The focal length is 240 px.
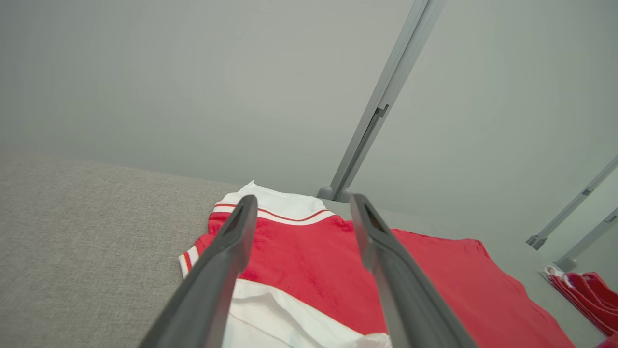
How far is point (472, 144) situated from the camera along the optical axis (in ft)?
2.321

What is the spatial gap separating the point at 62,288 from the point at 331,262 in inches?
8.46

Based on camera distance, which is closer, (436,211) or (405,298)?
(405,298)

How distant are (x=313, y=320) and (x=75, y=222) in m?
0.221

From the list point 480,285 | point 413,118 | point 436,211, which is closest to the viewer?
point 480,285

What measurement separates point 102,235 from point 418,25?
2.172ft

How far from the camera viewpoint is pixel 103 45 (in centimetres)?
42.5

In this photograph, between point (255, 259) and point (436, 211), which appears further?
point (436, 211)

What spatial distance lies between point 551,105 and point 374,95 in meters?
0.572

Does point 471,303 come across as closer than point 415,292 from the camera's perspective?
No

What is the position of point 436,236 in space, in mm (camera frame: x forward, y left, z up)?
(391, -211, -86)

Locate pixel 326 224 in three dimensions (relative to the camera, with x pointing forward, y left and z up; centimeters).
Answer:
(30.5, -2.2, -5.0)

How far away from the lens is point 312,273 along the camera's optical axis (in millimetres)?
229

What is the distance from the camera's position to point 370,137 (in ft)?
2.121

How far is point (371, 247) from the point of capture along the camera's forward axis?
0.080 meters

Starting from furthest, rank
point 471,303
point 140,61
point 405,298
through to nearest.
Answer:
point 140,61 > point 471,303 > point 405,298

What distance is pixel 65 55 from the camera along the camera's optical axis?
0.421 m

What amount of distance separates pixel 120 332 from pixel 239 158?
1.619 ft

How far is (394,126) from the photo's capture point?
638mm

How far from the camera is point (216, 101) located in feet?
1.709

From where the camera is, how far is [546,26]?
545mm

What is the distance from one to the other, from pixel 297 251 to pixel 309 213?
0.248ft

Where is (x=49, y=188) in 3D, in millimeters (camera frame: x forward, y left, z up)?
(223, 260, -3)
